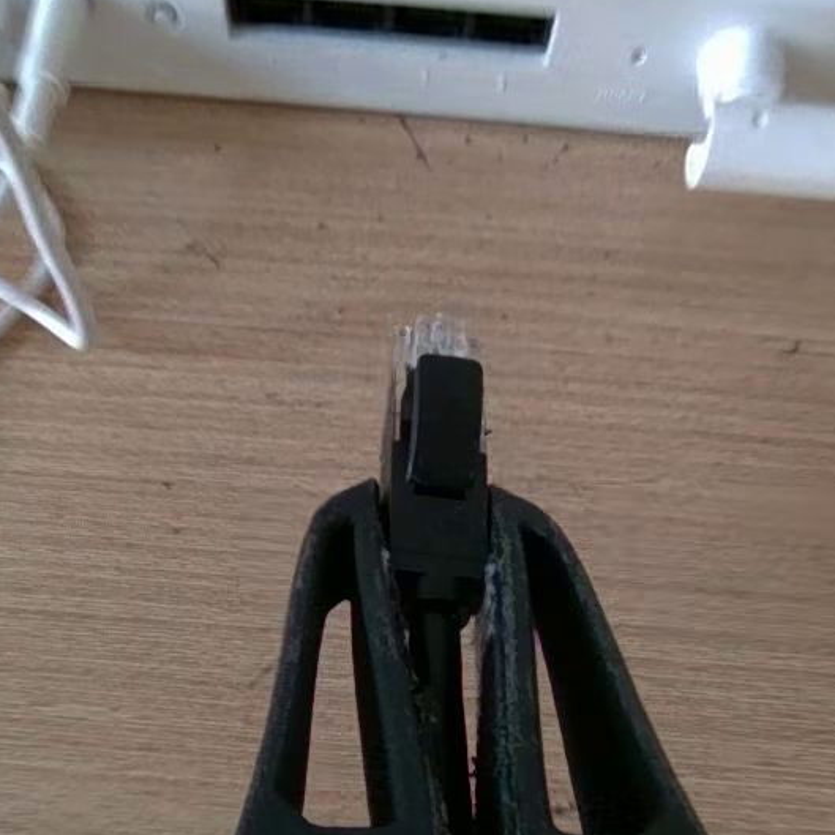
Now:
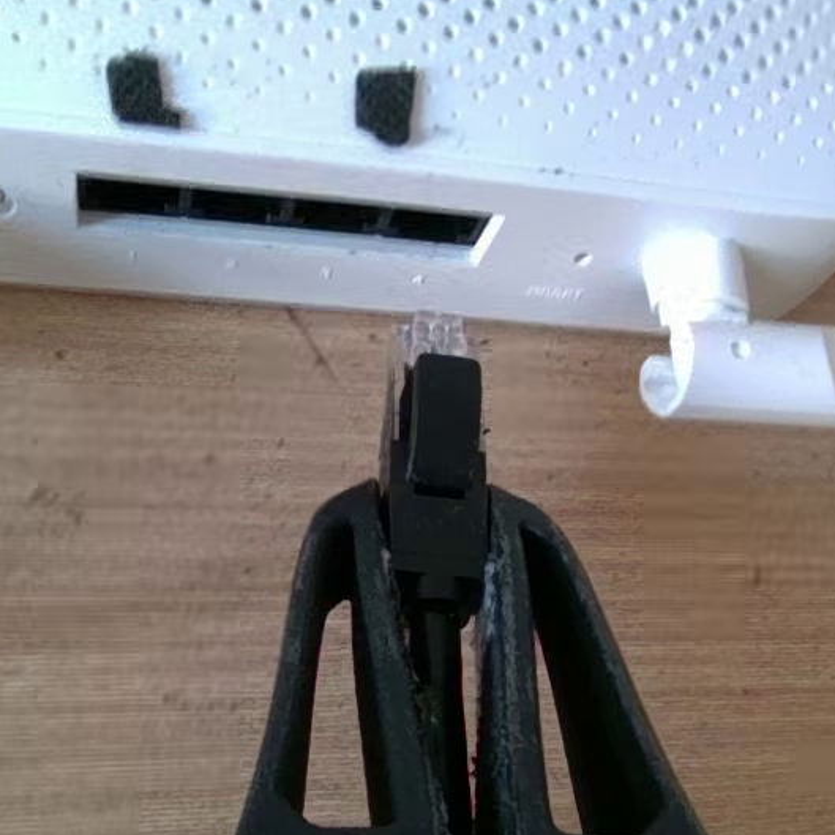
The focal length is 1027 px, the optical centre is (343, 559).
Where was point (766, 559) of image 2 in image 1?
[805, 333]
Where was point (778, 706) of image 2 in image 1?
[795, 455]
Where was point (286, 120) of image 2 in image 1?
out of view
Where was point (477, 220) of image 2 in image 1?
[544, 20]
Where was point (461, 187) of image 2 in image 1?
out of view
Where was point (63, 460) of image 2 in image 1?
[211, 222]
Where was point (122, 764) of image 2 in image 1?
[227, 437]
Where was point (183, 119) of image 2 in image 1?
out of view
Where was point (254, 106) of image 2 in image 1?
out of view
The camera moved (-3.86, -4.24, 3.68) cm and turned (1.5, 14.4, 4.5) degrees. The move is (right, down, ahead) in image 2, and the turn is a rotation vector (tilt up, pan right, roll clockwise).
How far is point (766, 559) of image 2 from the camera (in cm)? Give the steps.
Match in image 1: (805, 333)
Lens distortion: small
Without the rotation = (805, 333) rotated by (-1.5, -14.4, -4.5) degrees = (503, 353)
Parallax in x = 503 - 766 = -263 px
Pixels from centre = 503 - 343 = 160 px
Depth = (focal length · move right - pixels from centre · move ahead) / parallax = (1027 · (-3.86) - 160 · 3.68) / (-263) = (-3964.22 - 588.8) / (-263) = -4553.02 / (-263) = 17.3 cm
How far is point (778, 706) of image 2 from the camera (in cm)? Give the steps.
Match in image 1: (795, 455)
Lens distortion: small
Without the rotation = (795, 455) rotated by (-1.5, -14.4, -4.5) degrees = (504, 466)
Parallax in x = 504 - 778 = -274 px
Pixels from centre = 504 - 343 = 161 px
Depth = (focal length · move right - pixels from centre · move ahead) / parallax = (1027 · (-3.86) - 161 · 3.68) / (-274) = (-3964.22 - 592.48) / (-274) = -4556.7 / (-274) = 16.6 cm
